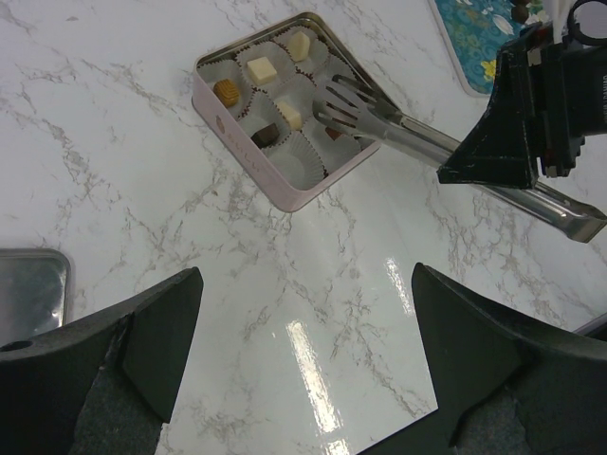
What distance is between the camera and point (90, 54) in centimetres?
39.9

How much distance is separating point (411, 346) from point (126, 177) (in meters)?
0.353

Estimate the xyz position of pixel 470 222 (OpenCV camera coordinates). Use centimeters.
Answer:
(21.7, -0.9, 49.5)

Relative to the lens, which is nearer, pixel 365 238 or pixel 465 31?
pixel 365 238

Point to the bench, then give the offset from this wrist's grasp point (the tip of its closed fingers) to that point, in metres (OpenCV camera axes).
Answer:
[313, 322], offset (0.007, 0.080, 0.238)

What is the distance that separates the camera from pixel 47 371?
62mm

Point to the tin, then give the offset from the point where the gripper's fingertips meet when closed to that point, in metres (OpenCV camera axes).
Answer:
[242,142], offset (-0.066, -0.106, 0.229)

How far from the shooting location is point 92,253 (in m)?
0.341

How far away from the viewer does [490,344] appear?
8.5 centimetres

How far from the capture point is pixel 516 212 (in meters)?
0.528

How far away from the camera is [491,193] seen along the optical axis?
1.002 ft

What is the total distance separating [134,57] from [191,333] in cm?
39.3

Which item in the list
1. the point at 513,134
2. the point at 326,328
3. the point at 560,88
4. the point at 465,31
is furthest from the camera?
the point at 465,31

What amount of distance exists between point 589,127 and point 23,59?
1.647ft

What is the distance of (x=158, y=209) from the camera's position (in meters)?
0.372

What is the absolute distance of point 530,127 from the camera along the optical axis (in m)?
0.248

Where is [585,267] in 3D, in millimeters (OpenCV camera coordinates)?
(407, 57, 539)

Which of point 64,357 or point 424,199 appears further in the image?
point 424,199

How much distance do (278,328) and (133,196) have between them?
0.196 m
